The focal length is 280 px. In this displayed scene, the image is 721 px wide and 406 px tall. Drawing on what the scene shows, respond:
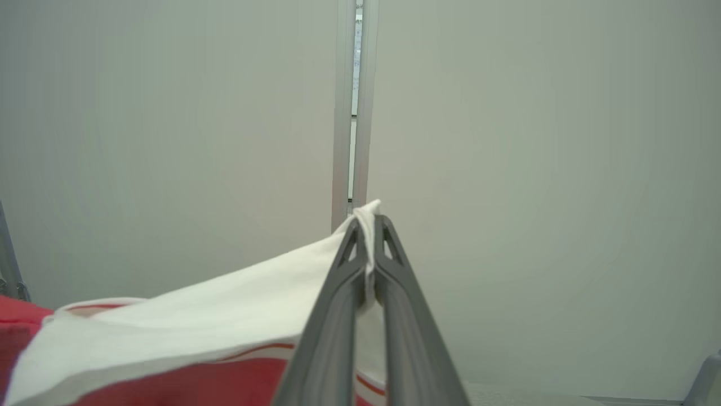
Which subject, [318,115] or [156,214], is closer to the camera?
[318,115]

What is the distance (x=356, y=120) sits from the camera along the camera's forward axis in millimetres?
532

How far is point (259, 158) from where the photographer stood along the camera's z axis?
22.95 inches

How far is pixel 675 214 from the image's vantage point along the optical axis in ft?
1.65

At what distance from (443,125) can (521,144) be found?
0.15m

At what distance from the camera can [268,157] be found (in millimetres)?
579

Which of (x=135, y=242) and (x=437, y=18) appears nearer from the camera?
(x=437, y=18)

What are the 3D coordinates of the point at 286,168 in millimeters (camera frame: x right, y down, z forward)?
(-154, -69, 572)

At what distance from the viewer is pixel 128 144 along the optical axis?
1.925 ft

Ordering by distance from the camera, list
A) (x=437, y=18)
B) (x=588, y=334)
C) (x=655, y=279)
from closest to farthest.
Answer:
(x=437, y=18) < (x=655, y=279) < (x=588, y=334)

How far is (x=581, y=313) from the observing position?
59.5cm

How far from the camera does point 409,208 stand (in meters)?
0.56

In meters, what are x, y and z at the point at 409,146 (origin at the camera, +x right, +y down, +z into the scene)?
(0.094, -0.109, 0.545)

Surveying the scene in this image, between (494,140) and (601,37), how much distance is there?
25.1cm

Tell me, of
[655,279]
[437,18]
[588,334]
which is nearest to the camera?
[437,18]

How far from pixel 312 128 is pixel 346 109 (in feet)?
0.26

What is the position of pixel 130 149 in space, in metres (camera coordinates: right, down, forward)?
(-0.505, -0.116, 0.588)

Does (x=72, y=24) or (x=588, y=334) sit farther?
(x=588, y=334)

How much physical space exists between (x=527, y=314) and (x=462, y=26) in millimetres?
622

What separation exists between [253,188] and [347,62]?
0.32 m

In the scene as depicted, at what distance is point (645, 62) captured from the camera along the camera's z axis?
0.46m

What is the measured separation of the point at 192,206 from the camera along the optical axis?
60.9 centimetres

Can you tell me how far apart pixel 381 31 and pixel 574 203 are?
19.34 inches
